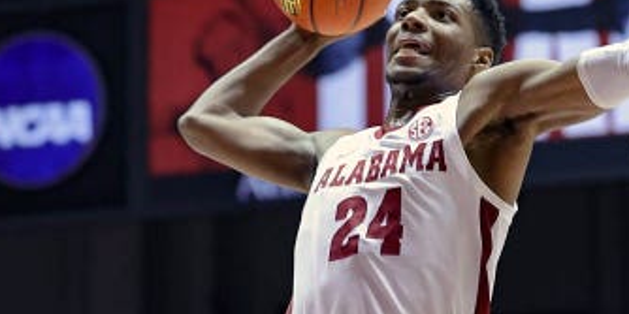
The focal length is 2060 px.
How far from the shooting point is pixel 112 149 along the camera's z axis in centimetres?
1456

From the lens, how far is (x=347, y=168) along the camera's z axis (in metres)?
4.40

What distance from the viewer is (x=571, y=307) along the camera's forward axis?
21.8 meters

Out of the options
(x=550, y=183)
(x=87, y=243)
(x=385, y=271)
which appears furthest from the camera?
(x=87, y=243)

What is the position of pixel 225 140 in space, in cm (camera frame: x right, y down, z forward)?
(-21, -4, 477)

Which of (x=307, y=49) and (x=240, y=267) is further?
(x=240, y=267)

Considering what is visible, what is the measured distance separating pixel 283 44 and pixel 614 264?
670 inches

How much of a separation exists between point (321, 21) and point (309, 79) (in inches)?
376

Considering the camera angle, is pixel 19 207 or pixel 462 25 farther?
pixel 19 207

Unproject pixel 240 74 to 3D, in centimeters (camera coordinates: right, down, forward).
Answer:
(-17, -19, 485)

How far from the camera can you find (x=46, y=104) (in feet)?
49.0

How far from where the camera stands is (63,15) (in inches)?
589

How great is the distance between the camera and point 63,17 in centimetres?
1494

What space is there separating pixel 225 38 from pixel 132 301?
8436 mm

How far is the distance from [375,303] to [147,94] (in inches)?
412

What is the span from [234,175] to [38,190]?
1482 mm

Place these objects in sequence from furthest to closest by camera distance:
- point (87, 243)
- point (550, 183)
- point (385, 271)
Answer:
point (87, 243), point (550, 183), point (385, 271)

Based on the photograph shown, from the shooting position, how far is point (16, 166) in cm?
1485

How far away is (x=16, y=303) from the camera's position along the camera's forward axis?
23420mm

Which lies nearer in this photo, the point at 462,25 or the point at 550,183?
the point at 462,25

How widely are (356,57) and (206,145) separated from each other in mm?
9327

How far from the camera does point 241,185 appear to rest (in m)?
14.2

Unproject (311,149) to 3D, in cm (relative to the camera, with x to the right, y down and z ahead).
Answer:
(-1, -2, 470)
